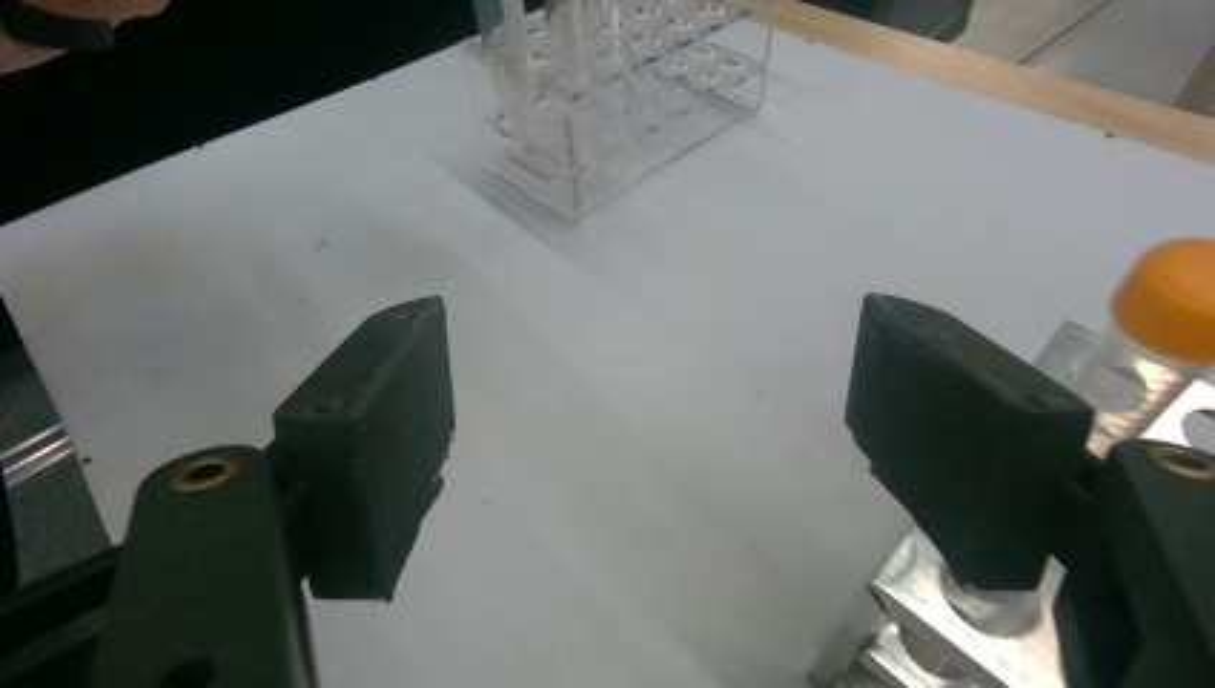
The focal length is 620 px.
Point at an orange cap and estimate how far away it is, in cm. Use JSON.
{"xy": [1167, 293], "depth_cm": 10.3}
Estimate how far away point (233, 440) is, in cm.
24.6
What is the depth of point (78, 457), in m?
0.246
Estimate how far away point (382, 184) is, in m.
0.356
